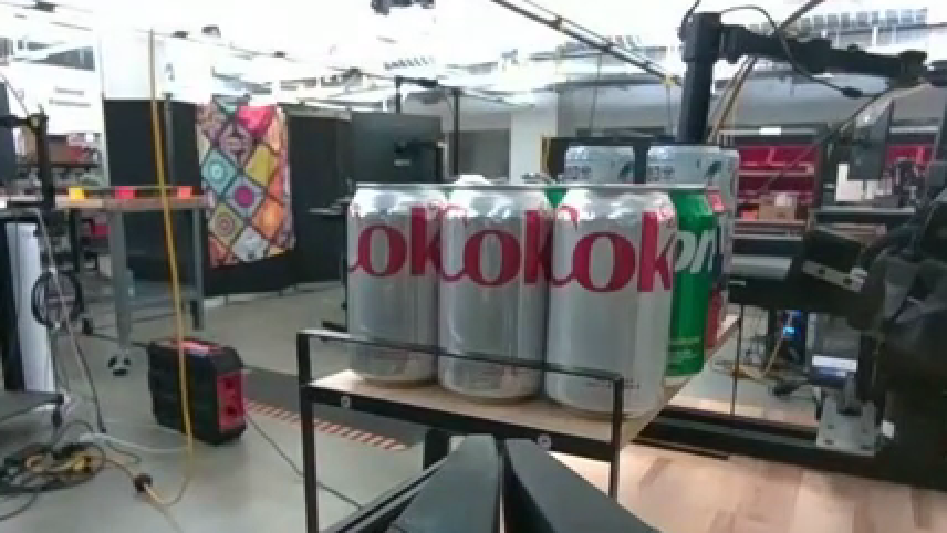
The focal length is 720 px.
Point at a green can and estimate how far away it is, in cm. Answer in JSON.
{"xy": [698, 244], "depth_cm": 42.8}
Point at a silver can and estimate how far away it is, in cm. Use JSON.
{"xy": [598, 162], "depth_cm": 58.4}
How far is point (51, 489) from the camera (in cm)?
257.9
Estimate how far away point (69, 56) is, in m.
4.742
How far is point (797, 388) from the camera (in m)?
3.540
